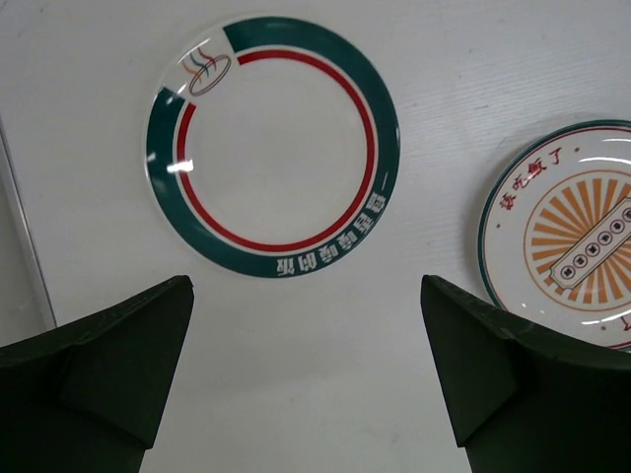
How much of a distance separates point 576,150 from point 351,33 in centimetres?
19.5

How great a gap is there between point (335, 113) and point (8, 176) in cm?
29.1

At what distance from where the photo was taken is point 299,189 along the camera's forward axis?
0.311 m

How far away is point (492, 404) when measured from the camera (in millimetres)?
89

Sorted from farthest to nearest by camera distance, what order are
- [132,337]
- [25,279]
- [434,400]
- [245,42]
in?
[25,279], [434,400], [245,42], [132,337]

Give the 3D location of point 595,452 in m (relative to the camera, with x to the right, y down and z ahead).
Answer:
(0.044, 0.033, 0.060)

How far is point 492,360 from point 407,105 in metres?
0.254

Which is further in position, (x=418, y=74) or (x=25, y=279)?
(x=25, y=279)

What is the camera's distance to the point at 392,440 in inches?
13.24

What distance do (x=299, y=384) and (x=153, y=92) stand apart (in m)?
0.269

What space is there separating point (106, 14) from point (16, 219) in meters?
0.195

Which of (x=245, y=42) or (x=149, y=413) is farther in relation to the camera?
(x=245, y=42)

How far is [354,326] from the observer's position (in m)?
0.326

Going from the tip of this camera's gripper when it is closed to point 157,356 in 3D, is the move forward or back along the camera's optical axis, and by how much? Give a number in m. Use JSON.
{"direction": "back", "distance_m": 0.030}

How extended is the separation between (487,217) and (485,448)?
0.235 m

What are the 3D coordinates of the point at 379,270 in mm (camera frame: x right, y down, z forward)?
(50, 23, 319)

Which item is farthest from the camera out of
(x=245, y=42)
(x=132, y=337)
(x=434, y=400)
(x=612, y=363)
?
(x=434, y=400)

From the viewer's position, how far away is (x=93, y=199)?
0.329 m

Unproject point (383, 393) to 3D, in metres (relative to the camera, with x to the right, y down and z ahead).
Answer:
(0.056, 0.131, 0.332)

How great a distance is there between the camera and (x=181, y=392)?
345mm

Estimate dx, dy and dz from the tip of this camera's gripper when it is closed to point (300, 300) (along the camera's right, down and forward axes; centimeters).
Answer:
(-0.9, 3.3, 17.7)

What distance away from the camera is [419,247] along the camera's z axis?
31.5 centimetres

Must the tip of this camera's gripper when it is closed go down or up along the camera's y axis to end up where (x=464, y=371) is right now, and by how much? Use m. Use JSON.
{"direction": "down", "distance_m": 0.020}

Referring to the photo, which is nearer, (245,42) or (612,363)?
(612,363)

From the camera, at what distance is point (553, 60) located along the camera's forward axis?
0.291m

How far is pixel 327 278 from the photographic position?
32.3 cm

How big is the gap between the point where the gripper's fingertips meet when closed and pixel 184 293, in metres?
0.045
